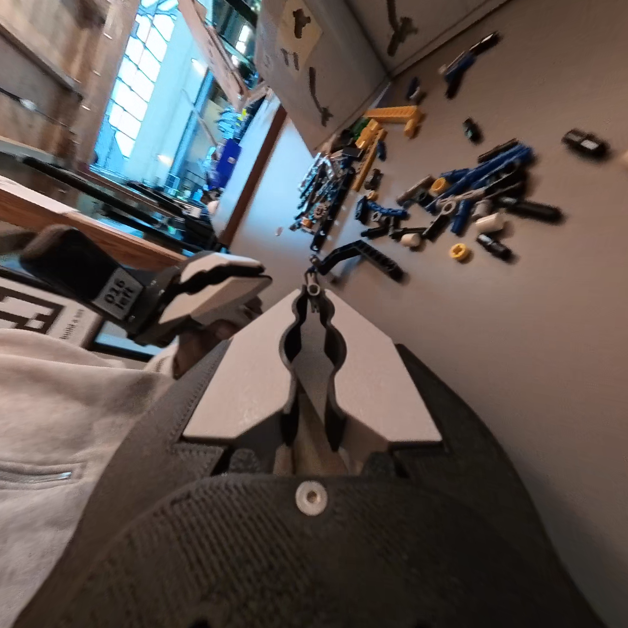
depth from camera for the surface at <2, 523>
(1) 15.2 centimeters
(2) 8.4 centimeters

(1) 15.2 centimeters

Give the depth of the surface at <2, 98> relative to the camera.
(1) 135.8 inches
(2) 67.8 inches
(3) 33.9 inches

(1) 135.8 inches

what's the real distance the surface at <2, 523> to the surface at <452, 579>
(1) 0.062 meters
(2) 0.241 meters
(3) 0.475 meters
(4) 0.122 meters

(2) 0.241 meters

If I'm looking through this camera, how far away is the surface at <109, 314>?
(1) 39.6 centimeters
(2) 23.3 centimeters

(2) 23.3 centimeters

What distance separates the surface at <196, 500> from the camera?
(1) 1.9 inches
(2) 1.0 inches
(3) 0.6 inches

(1) 1.9 inches

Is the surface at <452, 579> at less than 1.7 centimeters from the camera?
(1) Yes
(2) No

(2) No

